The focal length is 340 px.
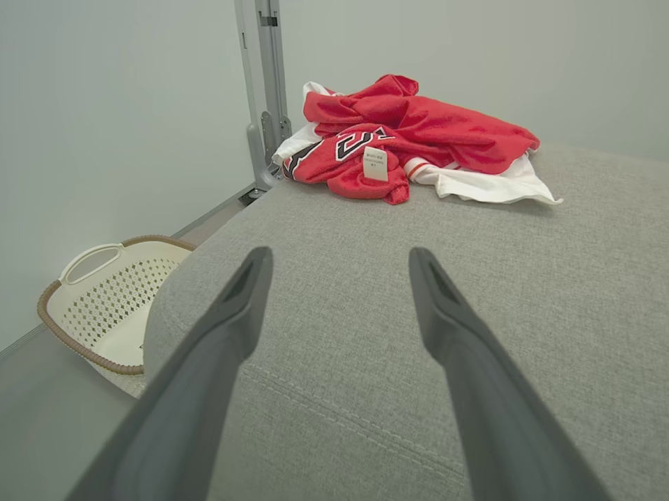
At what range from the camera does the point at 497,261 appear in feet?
0.842

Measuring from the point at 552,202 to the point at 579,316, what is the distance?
11.8 centimetres

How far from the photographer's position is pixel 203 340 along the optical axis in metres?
0.076

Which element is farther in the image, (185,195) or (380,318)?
(185,195)

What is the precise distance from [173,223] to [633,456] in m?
0.760

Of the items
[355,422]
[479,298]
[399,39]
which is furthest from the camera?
[399,39]

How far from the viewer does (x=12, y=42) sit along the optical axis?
397 mm

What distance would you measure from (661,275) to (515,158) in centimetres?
15.3

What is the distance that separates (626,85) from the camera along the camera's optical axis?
1.857 ft

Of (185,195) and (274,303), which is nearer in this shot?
(274,303)

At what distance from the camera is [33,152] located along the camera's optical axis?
45.9 cm

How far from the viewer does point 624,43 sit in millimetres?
534

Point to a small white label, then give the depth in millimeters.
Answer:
(375, 162), 307 millimeters

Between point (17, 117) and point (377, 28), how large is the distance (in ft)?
2.074

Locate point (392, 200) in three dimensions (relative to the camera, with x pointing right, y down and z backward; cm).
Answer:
(5.5, -4.8, -32.1)

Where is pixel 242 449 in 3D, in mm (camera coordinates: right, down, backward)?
(-54, 117, -202)

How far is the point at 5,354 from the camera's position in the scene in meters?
0.511

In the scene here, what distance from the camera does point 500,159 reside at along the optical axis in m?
0.324
